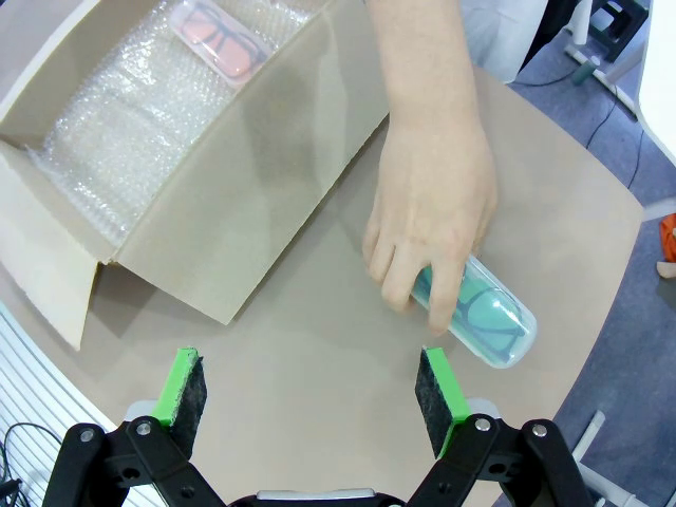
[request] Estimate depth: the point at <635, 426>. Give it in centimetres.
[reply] approximately 117.6 centimetres
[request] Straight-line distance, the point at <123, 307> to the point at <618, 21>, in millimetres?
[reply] approximately 2095 millimetres
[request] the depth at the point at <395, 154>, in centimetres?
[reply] approximately 26.3 centimetres
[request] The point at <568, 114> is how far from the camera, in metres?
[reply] approximately 1.352 metres
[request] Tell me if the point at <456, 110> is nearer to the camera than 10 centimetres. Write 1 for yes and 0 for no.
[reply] 0
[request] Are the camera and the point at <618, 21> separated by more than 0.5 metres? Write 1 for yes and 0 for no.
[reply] 1
